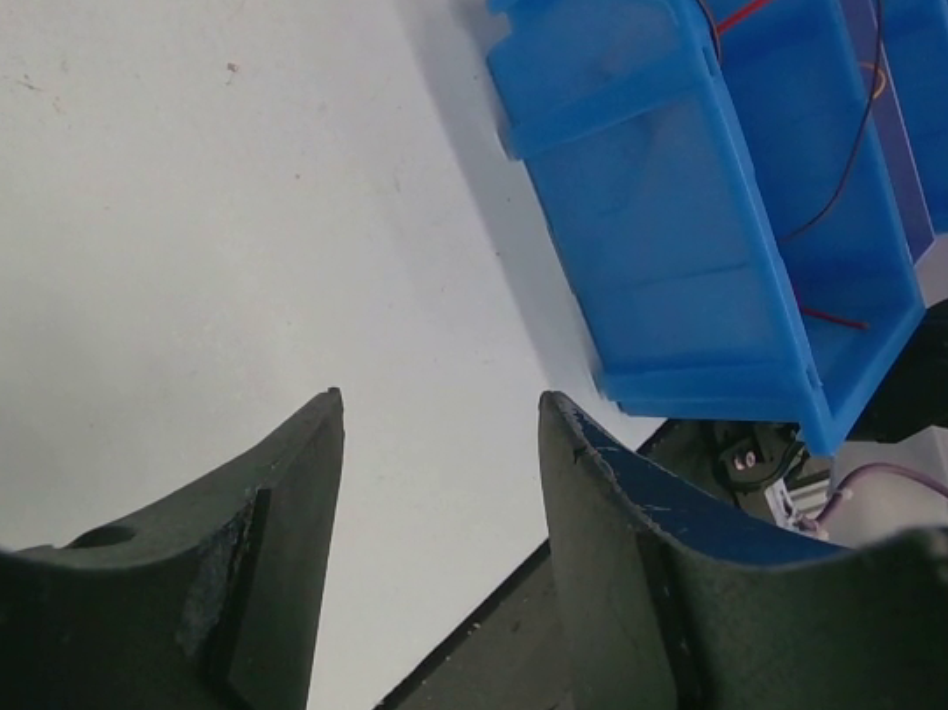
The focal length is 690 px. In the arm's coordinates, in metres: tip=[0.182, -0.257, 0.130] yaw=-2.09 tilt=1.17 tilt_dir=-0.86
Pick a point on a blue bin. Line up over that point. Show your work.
Blue bin: at (633, 142)
Spot straight below the gripper: (230, 424)
Offset right in the picture ≈ 0.147 m
Offset up in the picture ≈ 0.121 m
Picture right, in the arm's axes = (cos(yaw), sin(yaw)) = (cos(-2.09), sin(-2.09)) = (-0.496, -0.868)
Picture up, in the arm's axes = (-sin(yaw), cos(yaw)) = (0.868, -0.496)
Move = offset right × picture right + offset up × picture up = 0.147 × (-0.496, -0.868) + 0.121 × (0.868, -0.496) = (0.032, -0.188) m
New position = tip + move = (0.182, -0.257) + (0.032, -0.188) = (0.214, -0.445) m
Length of the move = √(0.032² + (-0.188)²) = 0.191 m
Lined up before the move (within 0.02 m)? 0.191 ≥ 0.02, so no
